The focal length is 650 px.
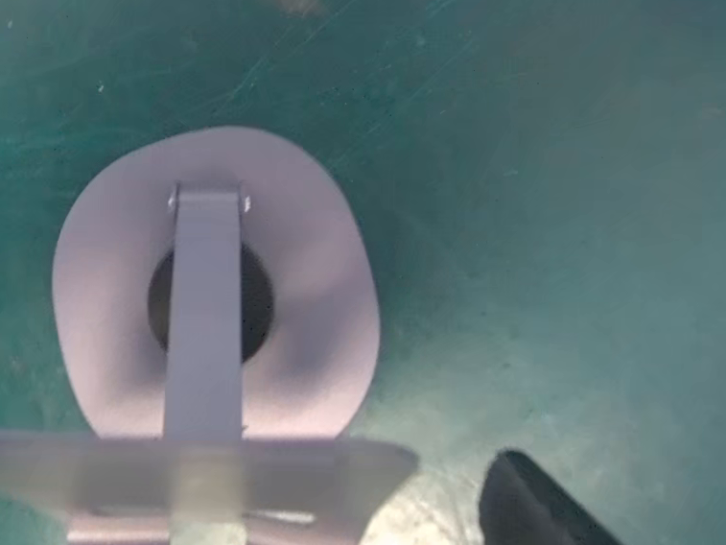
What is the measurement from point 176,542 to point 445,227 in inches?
3.98

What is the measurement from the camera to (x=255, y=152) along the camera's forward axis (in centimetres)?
16.9

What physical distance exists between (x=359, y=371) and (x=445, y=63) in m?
0.078

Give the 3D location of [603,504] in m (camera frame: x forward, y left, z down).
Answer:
(0.189, -0.053, 0.049)

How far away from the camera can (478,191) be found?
18.0cm

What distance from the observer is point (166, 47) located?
0.163m

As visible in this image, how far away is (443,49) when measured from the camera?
0.576 ft

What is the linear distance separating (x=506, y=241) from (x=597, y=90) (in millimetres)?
43

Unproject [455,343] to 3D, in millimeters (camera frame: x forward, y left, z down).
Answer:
(181, -21, 15)

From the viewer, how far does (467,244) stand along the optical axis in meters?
0.180

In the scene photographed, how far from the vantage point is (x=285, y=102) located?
0.169 metres

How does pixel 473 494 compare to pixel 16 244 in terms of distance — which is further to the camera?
pixel 473 494

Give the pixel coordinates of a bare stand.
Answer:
[212, 295]

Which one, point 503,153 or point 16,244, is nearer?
point 16,244

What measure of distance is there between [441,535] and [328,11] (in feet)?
0.415

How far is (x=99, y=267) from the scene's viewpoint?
16.4 cm

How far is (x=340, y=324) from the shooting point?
176 mm
